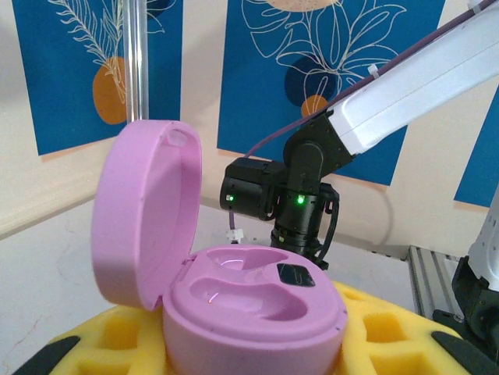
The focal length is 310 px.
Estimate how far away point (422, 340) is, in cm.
6.6
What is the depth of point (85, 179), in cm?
72.9
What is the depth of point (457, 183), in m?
0.616
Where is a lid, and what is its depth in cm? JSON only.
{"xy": [130, 261], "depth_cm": 6.1}
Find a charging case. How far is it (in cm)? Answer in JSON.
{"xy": [257, 326], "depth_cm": 5.9}
